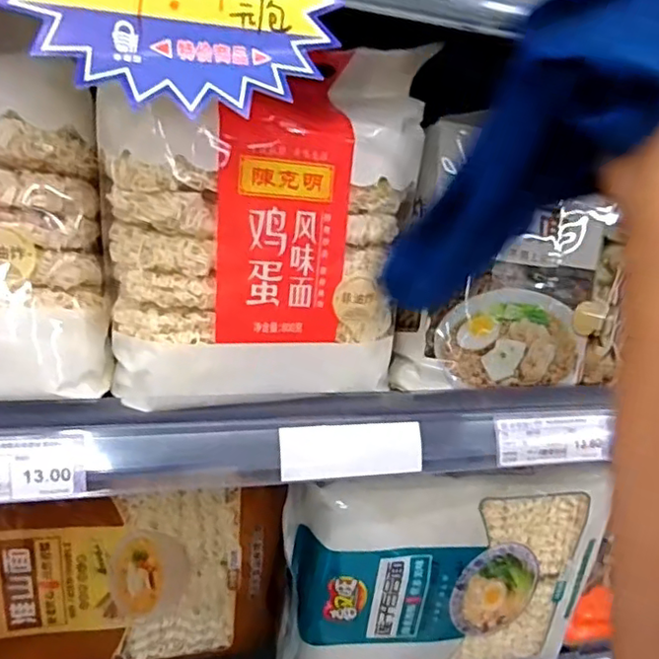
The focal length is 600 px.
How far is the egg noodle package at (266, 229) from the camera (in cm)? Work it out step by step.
Edge pixels: (318, 53), (318, 395)
True size ~ 21.8 cm
Size in the image = 395 - 53 = 342 px
Depth = focal length * true size / size in the image = 600 * 21.8 / 342 = 38.2 cm
